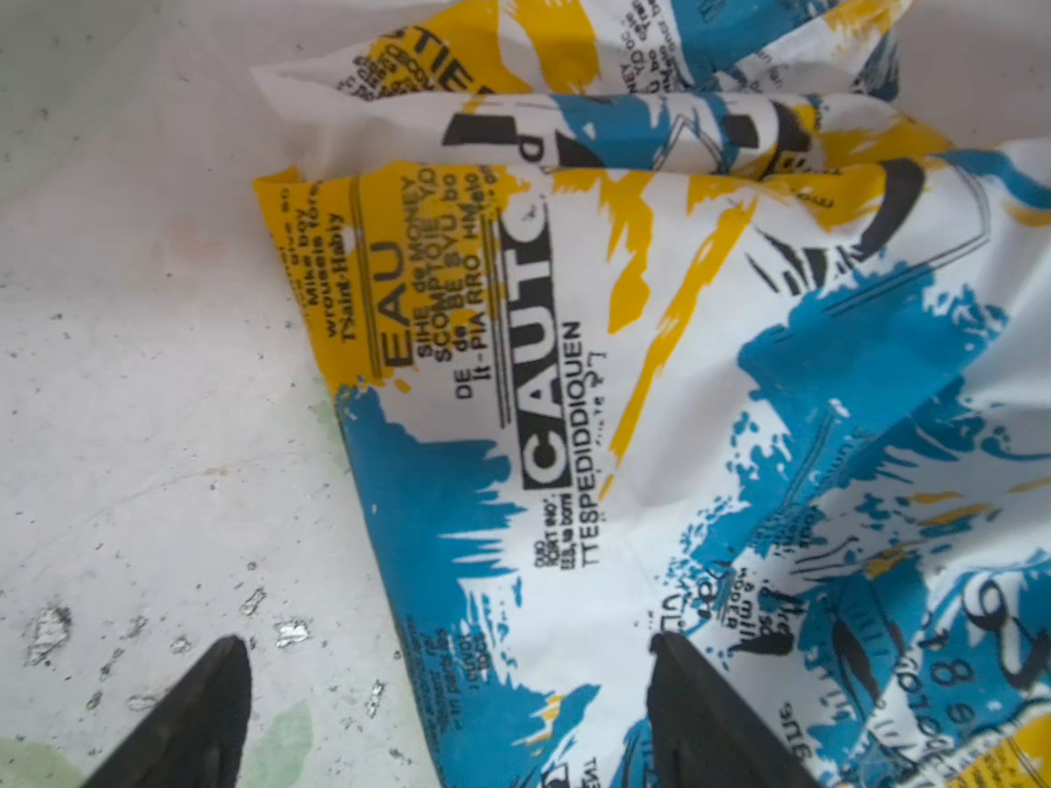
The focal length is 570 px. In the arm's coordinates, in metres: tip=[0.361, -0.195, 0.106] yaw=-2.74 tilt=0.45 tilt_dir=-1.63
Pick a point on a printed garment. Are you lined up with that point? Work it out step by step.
Printed garment: pixel (791, 382)
Going straight down, the gripper lands at: (414, 574)
Error right in the image ≈ 0.086 m
Error up in the image ≈ 0.041 m
Image right, in the arm's axes = (cos(yaw), sin(yaw)) = (cos(-2.74), sin(-2.74)) = (-0.920, -0.391)
Image up, in the arm's axes = (-sin(yaw), cos(yaw)) = (0.391, -0.920)
Move = error right × image right + error up × image up = 0.086 × (-0.920, -0.391) + 0.041 × (0.391, -0.920) = (-0.063, -0.071) m
Target = tip + move = (0.361, -0.195) + (-0.063, -0.071) = (0.298, -0.266) m
Distance to move = √((-0.063)² + (-0.071)²) = 0.095 m
Lined up (within 0.02 m)? 0.095 ≥ 0.02, so no
